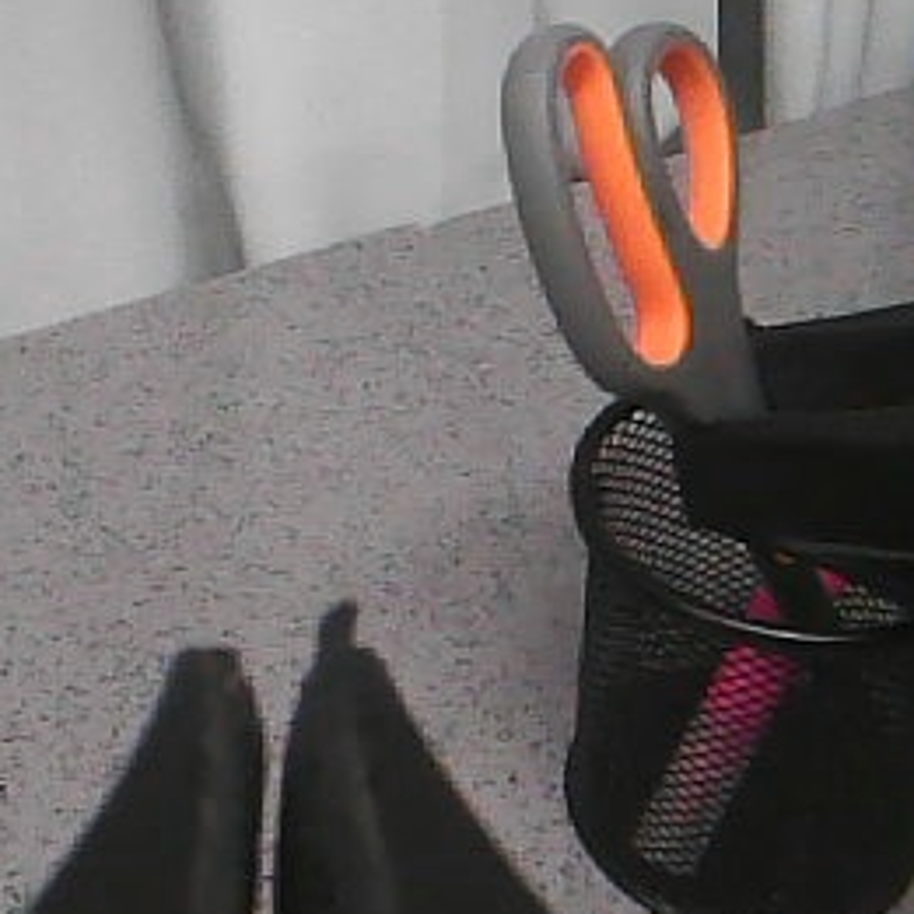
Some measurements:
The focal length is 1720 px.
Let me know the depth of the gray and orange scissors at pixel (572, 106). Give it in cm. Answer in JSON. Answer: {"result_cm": 31.1}
